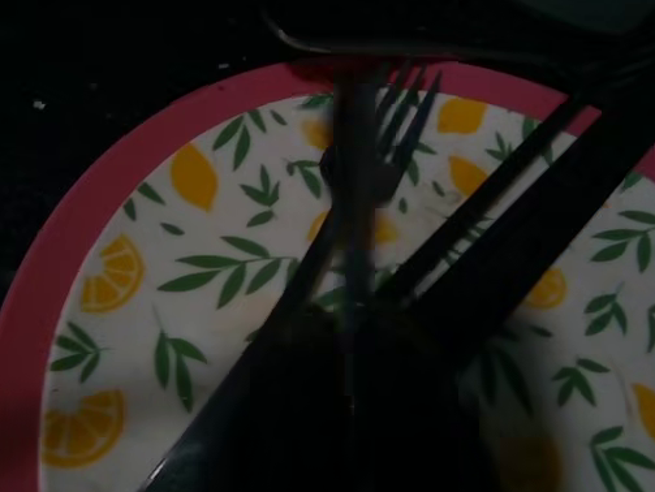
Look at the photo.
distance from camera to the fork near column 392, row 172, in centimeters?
15.8
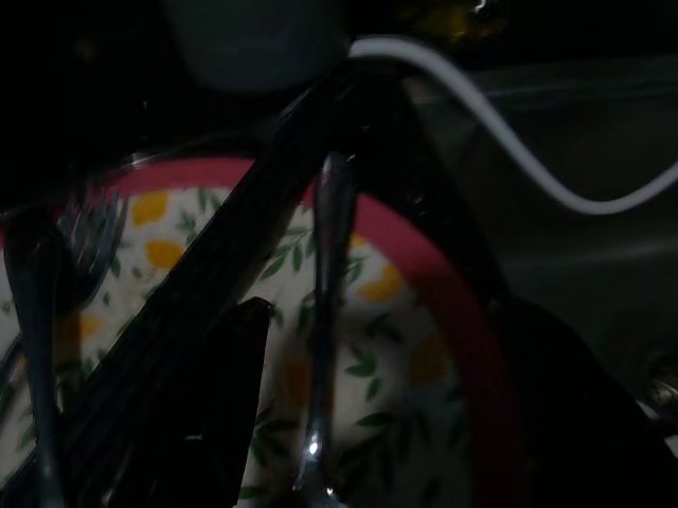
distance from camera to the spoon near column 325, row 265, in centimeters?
16.0
